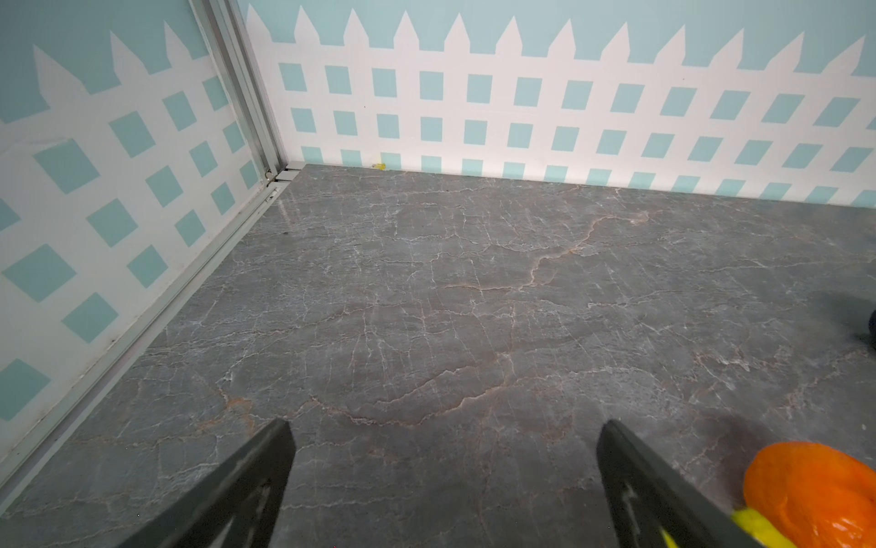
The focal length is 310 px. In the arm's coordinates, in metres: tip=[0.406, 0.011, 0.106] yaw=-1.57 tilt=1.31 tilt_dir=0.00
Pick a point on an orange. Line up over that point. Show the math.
Orange: at (801, 499)
Spot straight below the gripper: (432, 522)
Gap right in the image ~ 0.168 m
Gap up in the image ~ 0.001 m
Image right, in the arm's axes = (cos(yaw), sin(yaw)) = (cos(-1.57), sin(-1.57)) = (0.001, -1.000)
Image up, in the arm's axes = (-sin(yaw), cos(yaw)) = (1.000, 0.001)
Move = gap right * image right + gap up * image up = 0.168 * (0.001, -1.000) + 0.001 * (1.000, 0.001) = (0.001, -0.168) m
Goal = tip + move = (0.406, 0.011) + (0.001, -0.168) = (0.407, -0.157) m
Length of the move = sqrt(0.001**2 + (-0.168)**2) = 0.168 m
Lined up before the move (within 0.02 m)? 0.168 >= 0.02, so no
